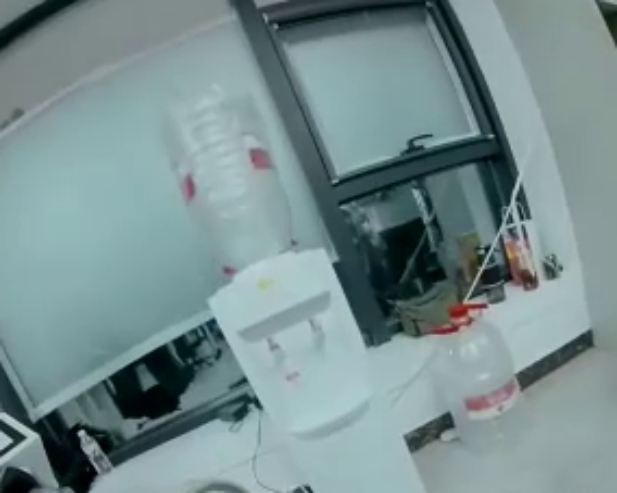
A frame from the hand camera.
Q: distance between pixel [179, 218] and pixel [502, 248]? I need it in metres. 1.467 m
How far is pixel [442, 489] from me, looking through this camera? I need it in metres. 0.816 m
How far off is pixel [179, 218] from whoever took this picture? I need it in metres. 1.419 m
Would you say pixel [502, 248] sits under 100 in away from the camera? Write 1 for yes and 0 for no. 1
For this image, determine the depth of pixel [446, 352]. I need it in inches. 37.3 in
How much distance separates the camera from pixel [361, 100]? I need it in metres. 1.545 m
